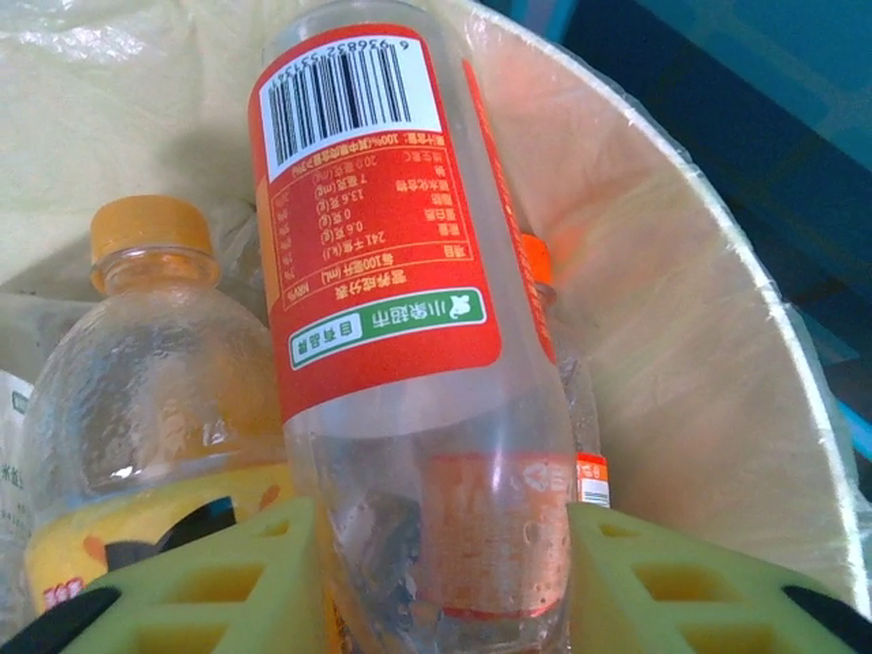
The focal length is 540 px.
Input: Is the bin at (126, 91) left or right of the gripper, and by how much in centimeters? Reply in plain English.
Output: With respect to the gripper tips, the lateral displacement of the bin at (126, 91) is 8.3 centimetres left.
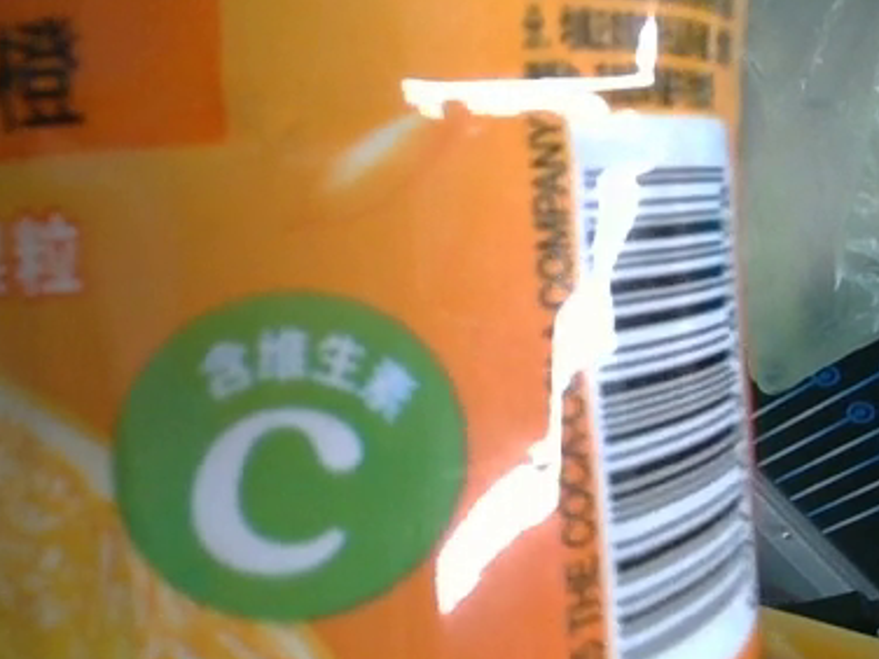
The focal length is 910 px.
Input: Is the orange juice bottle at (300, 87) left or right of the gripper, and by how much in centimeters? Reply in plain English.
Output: With respect to the gripper tips, the lateral displacement of the orange juice bottle at (300, 87) is 0.4 centimetres left.
